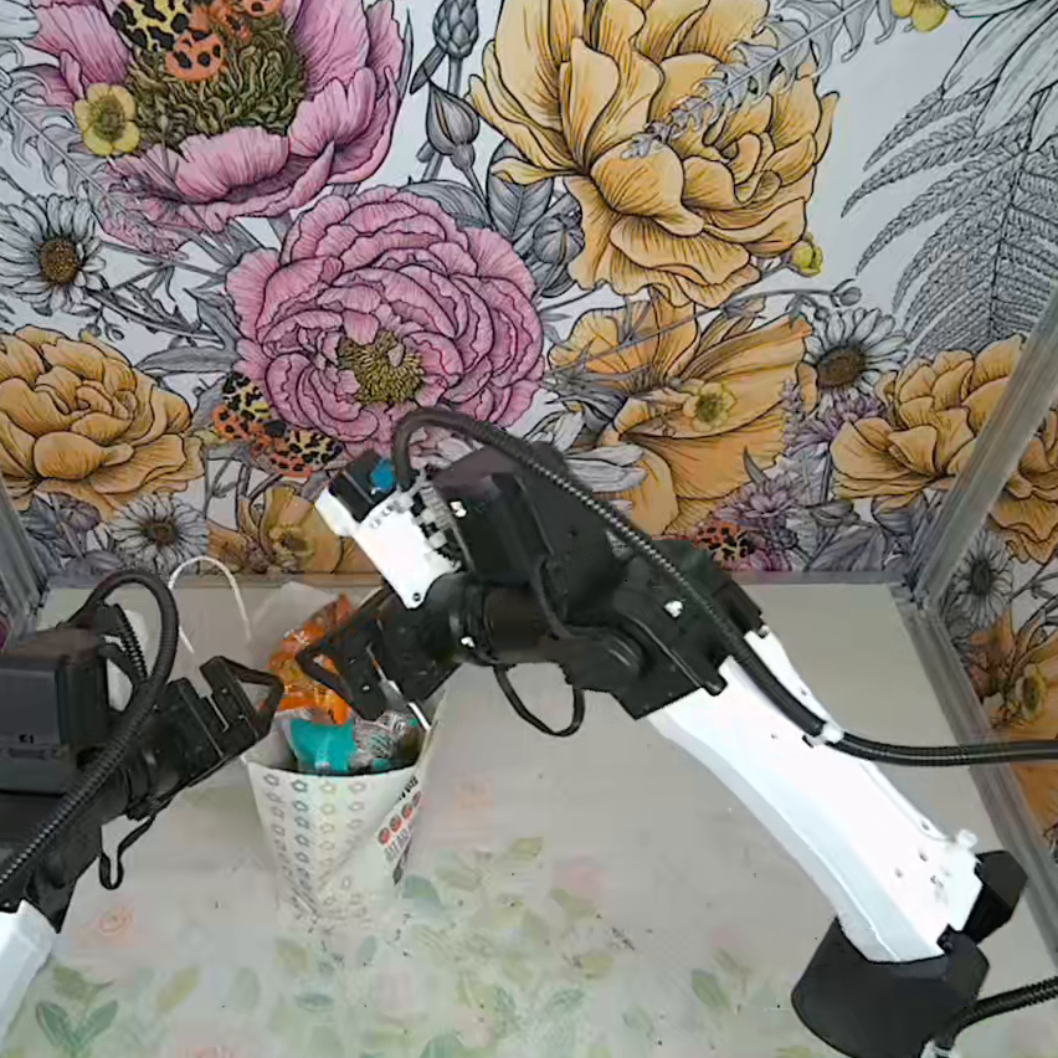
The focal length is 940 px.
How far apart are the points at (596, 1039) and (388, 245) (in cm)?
78.9
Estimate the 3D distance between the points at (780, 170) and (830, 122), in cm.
5.4
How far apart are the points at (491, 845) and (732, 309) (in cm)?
61.6
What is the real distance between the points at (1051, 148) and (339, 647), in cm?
84.2
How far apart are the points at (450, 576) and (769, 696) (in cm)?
21.1
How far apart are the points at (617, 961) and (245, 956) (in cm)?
36.0
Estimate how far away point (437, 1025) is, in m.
0.88
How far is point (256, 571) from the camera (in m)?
1.29
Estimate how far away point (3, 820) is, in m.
0.49
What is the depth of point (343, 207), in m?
0.91
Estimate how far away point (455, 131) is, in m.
0.86
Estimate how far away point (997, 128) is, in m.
0.86
